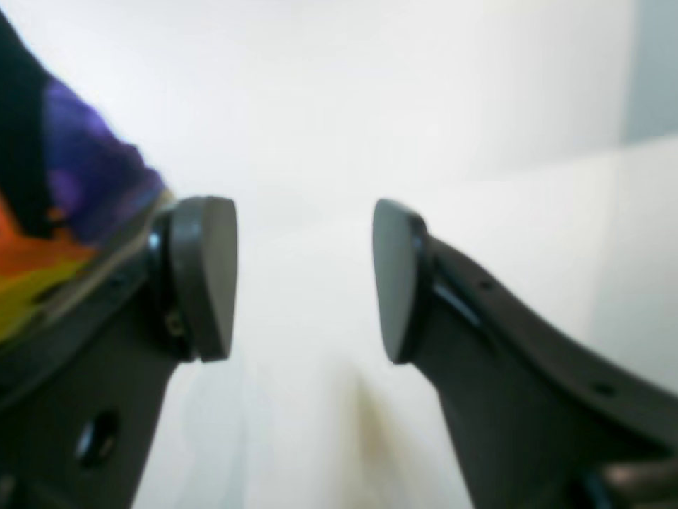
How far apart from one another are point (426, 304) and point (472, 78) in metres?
0.19

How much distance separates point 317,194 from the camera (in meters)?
0.20

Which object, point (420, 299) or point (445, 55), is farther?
point (445, 55)

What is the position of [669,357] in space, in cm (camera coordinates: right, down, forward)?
(18.6, 5.8, 23.4)

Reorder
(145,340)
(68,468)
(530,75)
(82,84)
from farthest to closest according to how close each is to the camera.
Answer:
1. (530,75)
2. (82,84)
3. (145,340)
4. (68,468)

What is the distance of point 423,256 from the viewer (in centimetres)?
8.7

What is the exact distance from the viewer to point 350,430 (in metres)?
0.19

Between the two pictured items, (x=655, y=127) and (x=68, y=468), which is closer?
(x=68, y=468)

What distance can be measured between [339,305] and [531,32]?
19.9 centimetres

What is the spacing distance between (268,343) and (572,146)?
20.4 centimetres

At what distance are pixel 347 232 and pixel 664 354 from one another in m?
0.19

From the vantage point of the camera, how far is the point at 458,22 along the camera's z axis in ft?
0.76

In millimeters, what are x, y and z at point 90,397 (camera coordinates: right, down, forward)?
(-42, 24, 61)

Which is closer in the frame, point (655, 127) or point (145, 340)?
point (145, 340)

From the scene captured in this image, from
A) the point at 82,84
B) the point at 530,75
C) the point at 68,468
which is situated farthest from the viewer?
the point at 530,75

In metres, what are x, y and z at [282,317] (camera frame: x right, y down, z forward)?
(-0.028, 0.031, 0.189)

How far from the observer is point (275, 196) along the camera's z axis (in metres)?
0.20

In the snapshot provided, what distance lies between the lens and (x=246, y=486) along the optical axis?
0.18m

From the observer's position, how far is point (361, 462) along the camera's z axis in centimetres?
19.0

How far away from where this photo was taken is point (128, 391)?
0.235ft

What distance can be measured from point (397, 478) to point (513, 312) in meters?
0.16

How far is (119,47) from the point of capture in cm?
18.7

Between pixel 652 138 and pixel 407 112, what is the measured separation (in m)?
0.15
